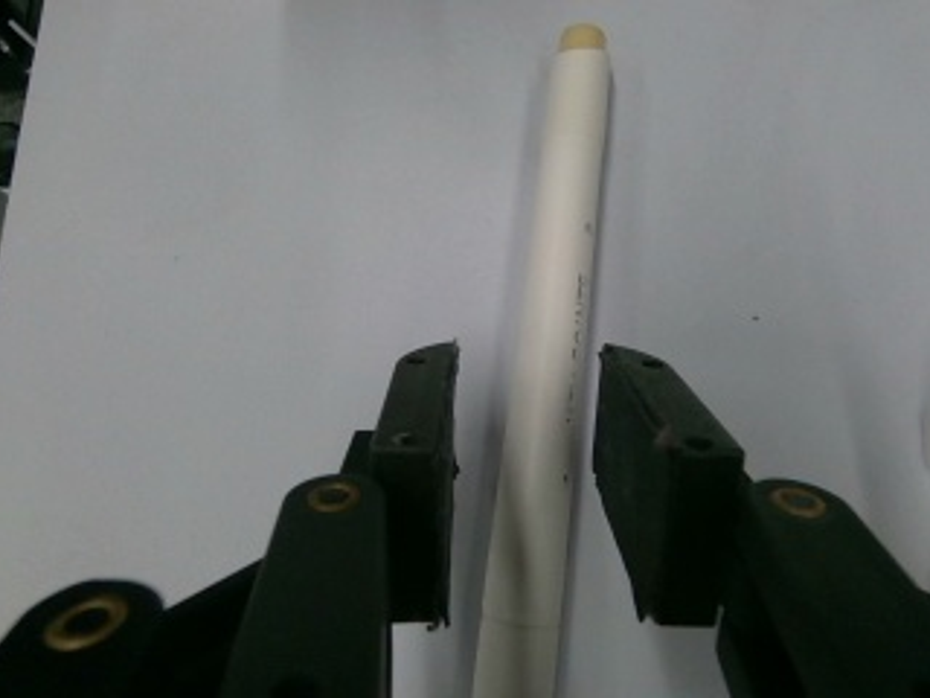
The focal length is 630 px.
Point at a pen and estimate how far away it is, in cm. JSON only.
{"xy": [556, 335], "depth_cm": 11.3}
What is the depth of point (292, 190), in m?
0.141
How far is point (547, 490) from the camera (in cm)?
10.6
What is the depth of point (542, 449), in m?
0.108
